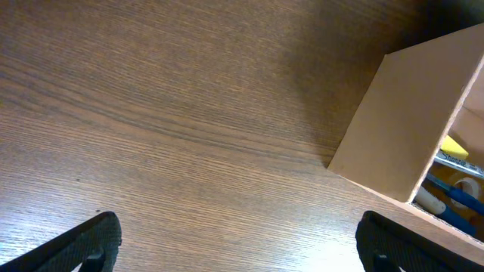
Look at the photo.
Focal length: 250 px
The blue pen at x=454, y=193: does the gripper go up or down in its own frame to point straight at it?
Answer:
down
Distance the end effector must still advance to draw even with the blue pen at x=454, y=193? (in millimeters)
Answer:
125
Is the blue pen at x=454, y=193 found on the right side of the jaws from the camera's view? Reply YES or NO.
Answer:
YES.
